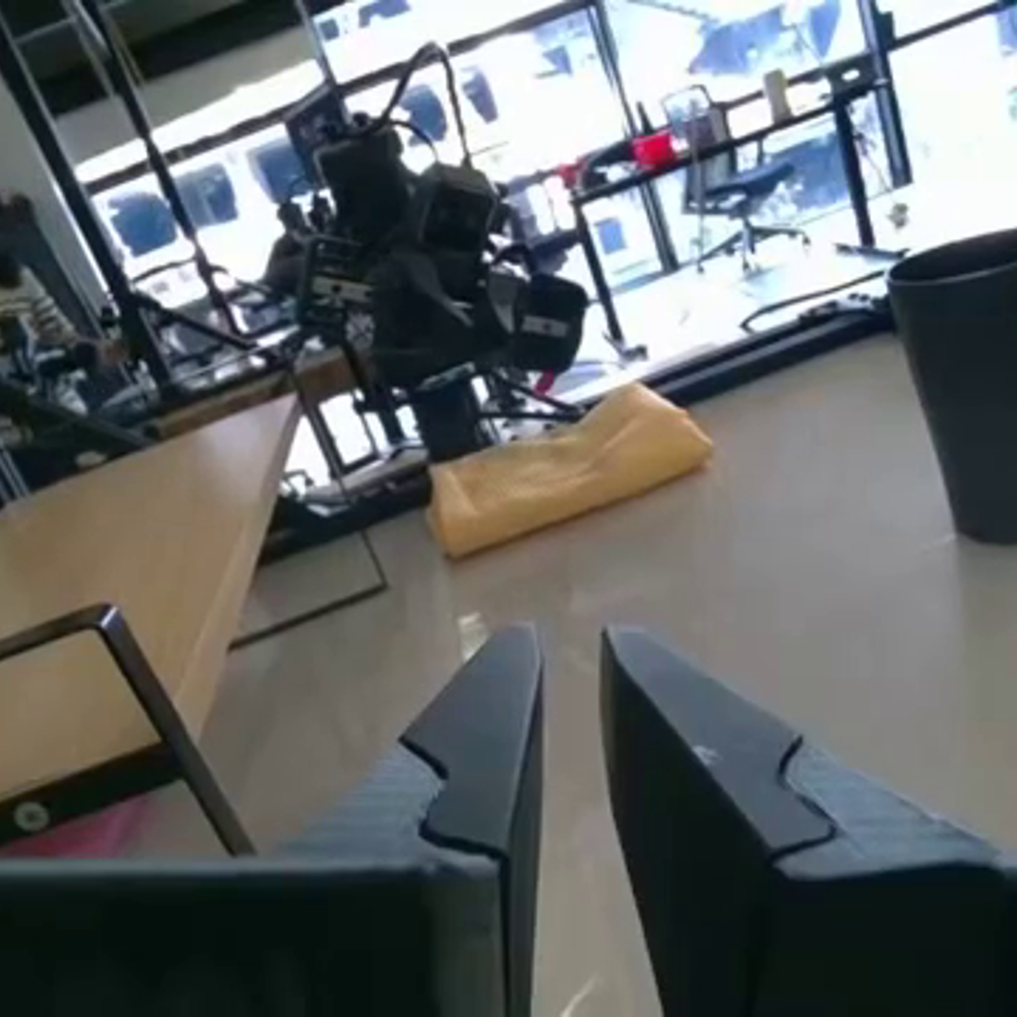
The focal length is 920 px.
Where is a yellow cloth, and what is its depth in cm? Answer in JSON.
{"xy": [529, 481], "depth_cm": 65.4}
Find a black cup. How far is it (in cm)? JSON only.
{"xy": [990, 309], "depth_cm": 37.3}
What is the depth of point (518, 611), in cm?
53.0
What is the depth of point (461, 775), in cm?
6.9
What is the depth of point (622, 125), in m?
4.04
